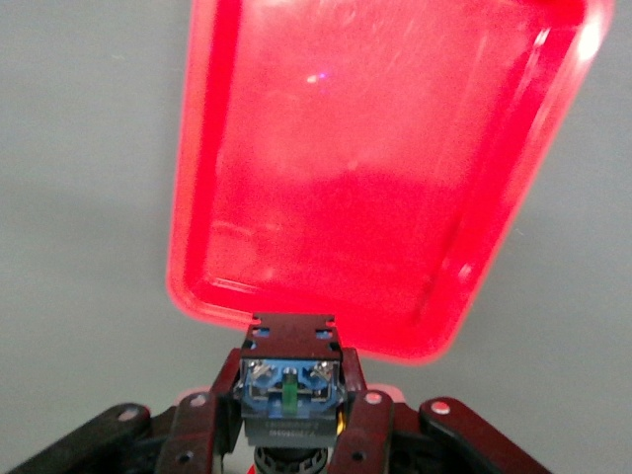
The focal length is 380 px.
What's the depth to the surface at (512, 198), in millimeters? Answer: about 299 mm
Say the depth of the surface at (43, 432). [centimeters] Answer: about 45.1 cm
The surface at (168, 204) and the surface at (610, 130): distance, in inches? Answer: about 14.3 in
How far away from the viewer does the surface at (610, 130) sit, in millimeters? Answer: about 296 mm
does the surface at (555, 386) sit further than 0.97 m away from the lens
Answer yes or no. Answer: no
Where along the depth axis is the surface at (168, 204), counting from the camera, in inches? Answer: about 13.0 in
